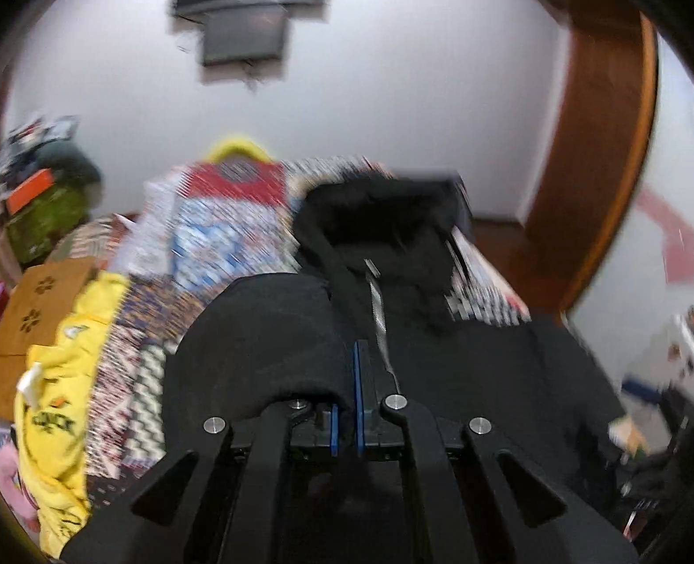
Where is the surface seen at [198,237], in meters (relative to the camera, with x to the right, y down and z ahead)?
(-0.270, -0.081, 0.436)

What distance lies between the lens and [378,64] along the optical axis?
1013 millimetres

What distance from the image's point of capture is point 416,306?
12.60 inches

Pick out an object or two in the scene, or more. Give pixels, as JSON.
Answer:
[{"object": "yellow garment", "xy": [57, 393]}, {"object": "brown box", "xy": [35, 314]}]

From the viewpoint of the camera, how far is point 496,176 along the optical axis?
5.275 feet

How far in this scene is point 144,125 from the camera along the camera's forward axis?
89.3cm

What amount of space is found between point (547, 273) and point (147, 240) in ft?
6.827

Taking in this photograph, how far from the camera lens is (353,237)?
16.06 inches

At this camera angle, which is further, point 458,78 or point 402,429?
point 458,78

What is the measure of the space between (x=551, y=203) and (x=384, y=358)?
2050 millimetres

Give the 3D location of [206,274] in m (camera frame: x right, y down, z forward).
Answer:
(-0.249, -0.013, 0.434)

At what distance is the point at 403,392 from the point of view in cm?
26.3

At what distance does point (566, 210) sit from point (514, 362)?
182.0 centimetres

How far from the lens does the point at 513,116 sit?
1.300 metres

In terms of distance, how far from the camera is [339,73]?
39.96 inches

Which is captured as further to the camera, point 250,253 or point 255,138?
point 255,138

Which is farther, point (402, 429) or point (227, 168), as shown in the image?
point (227, 168)

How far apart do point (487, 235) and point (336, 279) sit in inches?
70.30
